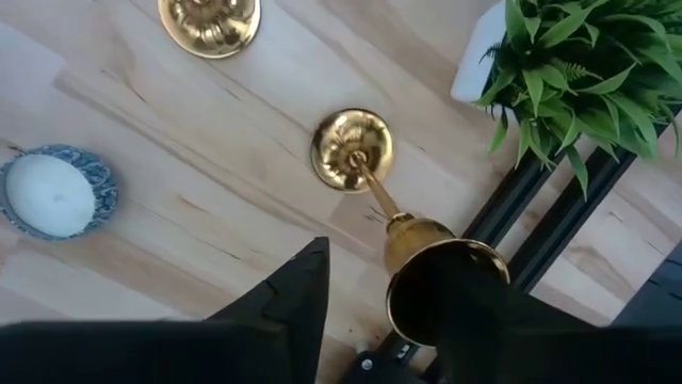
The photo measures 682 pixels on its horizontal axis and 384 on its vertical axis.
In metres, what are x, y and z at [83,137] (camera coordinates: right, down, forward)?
(-0.181, -0.040, 0.239)

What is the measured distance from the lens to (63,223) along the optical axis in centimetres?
21.8

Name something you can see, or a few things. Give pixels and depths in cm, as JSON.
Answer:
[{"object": "gold candle stick holder", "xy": [368, 172], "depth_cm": 25.3}]

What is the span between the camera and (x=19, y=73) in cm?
22.7

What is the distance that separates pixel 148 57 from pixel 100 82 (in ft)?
0.12

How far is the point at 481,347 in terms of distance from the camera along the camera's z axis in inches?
2.59

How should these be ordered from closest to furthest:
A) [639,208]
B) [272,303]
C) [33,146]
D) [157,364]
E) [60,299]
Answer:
[157,364] → [272,303] → [33,146] → [60,299] → [639,208]

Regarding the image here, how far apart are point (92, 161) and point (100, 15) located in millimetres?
96

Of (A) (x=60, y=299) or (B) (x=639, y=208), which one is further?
(B) (x=639, y=208)

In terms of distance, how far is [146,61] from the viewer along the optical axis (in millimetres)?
233

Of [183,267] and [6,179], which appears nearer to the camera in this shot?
[6,179]

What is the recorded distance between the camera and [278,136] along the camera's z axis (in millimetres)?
254

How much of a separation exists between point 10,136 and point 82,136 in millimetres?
46

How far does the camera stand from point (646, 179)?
301 mm

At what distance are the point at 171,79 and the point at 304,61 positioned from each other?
3.67 inches

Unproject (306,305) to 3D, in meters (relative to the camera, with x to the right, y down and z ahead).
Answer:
(-0.007, 0.022, 0.068)

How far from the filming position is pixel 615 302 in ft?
1.06

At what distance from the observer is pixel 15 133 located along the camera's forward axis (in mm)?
234
